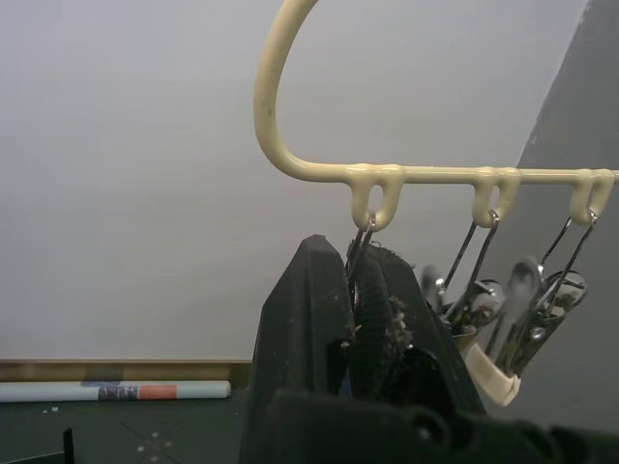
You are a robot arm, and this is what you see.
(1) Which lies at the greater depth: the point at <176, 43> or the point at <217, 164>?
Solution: The point at <217, 164>
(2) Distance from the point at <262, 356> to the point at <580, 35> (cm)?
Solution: Roughly 73.8 cm
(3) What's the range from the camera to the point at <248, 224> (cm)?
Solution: Roughly 61.9 cm
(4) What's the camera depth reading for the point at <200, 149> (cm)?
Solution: Roughly 55.1 cm
